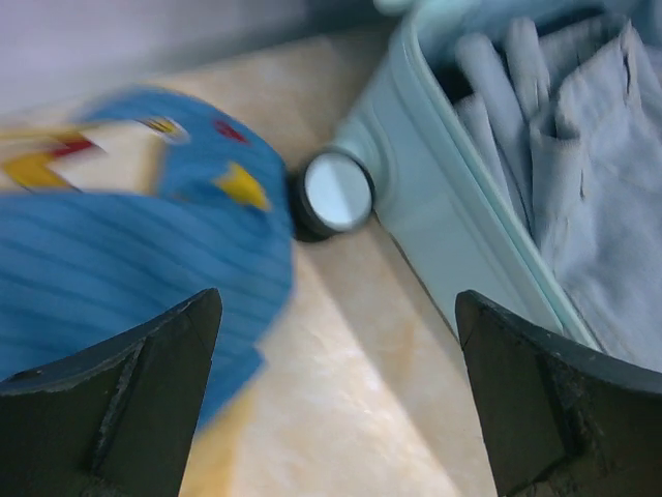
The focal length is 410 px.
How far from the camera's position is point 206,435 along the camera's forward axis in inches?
8.46

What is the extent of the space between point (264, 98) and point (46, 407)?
0.281 meters

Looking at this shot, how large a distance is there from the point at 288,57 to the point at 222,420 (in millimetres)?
273

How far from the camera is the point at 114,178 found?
0.181 meters

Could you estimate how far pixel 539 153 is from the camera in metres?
0.270

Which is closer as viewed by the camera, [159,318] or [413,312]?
[159,318]

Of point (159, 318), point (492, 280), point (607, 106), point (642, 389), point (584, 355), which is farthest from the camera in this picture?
point (607, 106)

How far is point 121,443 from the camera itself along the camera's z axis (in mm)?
83

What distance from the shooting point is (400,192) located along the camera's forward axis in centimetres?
26.9

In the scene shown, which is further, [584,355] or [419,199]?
[419,199]

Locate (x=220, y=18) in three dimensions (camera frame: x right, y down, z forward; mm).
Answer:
(-88, -177, 306)

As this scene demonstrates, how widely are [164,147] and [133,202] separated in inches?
1.64

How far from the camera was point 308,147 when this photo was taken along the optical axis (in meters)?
0.310

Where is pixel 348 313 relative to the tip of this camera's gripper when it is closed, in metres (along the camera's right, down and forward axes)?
(0.007, 0.025, 0.133)

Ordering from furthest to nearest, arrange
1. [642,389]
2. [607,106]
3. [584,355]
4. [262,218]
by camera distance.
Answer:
1. [607,106]
2. [262,218]
3. [584,355]
4. [642,389]

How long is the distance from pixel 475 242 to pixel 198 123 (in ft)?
0.564

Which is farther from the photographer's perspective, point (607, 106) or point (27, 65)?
point (607, 106)

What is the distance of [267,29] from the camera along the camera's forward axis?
33.6cm

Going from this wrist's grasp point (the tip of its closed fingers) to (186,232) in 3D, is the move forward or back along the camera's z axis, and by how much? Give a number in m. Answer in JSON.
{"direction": "forward", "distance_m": 0.036}

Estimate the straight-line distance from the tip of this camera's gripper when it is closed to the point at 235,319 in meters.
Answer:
0.086

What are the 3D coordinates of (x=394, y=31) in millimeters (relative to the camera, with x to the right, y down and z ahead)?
(56, -210, 388)

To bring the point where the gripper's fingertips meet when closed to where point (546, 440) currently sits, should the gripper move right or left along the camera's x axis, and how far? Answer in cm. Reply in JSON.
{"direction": "right", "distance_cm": 4.3}

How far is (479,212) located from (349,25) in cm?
24.4

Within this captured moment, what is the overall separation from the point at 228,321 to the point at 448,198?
5.57 inches

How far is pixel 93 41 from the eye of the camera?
261 mm

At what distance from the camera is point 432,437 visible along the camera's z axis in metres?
0.280

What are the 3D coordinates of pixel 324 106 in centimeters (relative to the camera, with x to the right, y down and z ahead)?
(-1.0, -11.6, 32.7)
